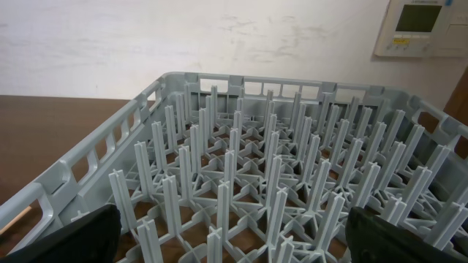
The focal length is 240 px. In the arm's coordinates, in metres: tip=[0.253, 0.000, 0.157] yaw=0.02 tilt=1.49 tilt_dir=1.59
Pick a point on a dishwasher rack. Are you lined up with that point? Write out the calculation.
Dishwasher rack: pixel (278, 168)
Where the gripper would land if lowered vertically: below the picture
Offset right in the picture ≈ 0.053 m
Offset up in the picture ≈ 0.144 m
Picture right, in the arm's axes = (cos(yaw), sin(yaw)) = (cos(0.02), sin(0.02)) = (1.000, 0.020)
Picture up, in the arm's axes = (-sin(yaw), cos(yaw)) = (-0.020, 1.000)
Move = offset right · picture right + offset up · picture up = 0.053 · (1.000, 0.020) + 0.144 · (-0.020, 1.000) = (0.050, 0.145) m
New position = tip + move = (0.253, 0.000) + (0.050, 0.145) = (0.303, 0.145) m
Length of the move = √(0.050² + 0.145²) = 0.153 m
Lined up (within 0.02 m)? 0.153 ≥ 0.02, so no
